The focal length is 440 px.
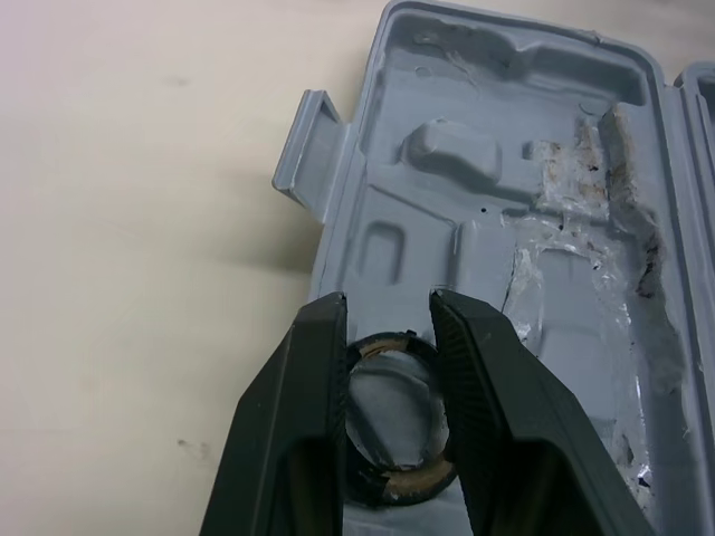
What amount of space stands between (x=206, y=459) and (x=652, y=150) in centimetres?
19.5

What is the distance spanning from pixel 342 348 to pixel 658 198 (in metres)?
0.14

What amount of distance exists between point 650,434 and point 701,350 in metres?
0.03

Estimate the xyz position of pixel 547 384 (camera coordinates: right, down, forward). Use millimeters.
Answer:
(29, 18, 65)

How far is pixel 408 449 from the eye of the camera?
120 mm

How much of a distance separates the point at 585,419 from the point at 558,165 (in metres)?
0.13

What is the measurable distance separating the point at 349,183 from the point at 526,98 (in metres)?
0.09

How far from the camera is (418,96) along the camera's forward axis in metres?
0.18

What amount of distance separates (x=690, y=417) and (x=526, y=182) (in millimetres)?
90

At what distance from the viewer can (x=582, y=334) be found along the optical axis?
14.2 centimetres

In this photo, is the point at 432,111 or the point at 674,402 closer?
the point at 674,402

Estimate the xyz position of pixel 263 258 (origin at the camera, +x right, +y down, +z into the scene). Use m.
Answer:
(-0.033, -0.003, 0.158)

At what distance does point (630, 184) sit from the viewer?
160 mm

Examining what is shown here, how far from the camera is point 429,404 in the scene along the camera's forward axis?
125mm

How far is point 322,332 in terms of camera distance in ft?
0.26

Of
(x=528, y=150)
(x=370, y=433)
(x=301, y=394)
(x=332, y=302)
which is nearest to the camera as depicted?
(x=301, y=394)

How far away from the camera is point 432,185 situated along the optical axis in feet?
0.53

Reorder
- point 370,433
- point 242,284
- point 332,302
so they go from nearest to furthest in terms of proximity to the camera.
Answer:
1. point 332,302
2. point 370,433
3. point 242,284

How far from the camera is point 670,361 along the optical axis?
0.13 metres

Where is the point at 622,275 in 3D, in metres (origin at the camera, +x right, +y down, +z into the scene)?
(0.094, 0.003, 0.152)

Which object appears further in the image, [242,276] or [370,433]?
[242,276]

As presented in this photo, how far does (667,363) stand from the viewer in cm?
13.4
